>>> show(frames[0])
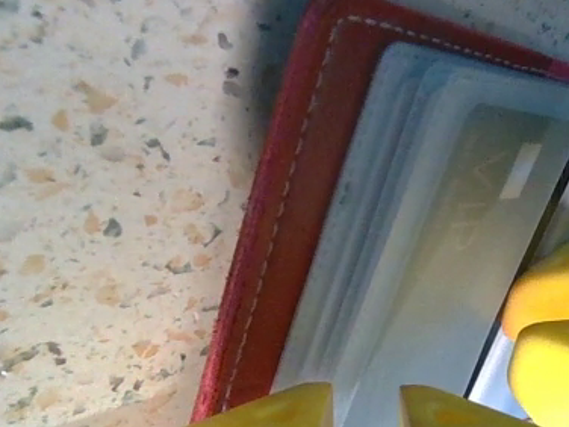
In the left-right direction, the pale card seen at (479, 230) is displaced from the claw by 0.022 meters to the right.
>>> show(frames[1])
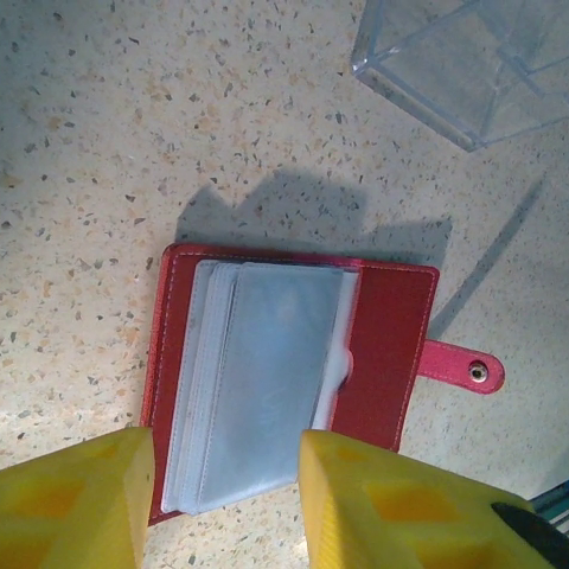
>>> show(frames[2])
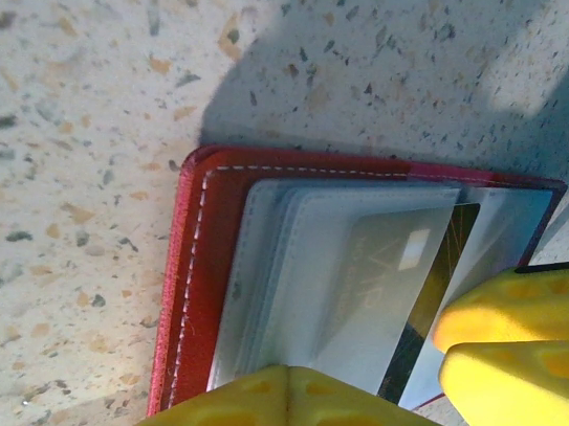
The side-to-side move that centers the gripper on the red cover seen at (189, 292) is 0.017 meters to the left.
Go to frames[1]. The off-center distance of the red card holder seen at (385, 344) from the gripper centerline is 0.078 meters to the right.
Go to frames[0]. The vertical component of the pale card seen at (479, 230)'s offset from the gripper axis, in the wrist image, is 0.015 meters up.
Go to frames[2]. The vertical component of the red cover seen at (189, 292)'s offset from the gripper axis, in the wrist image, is 0.032 meters up.
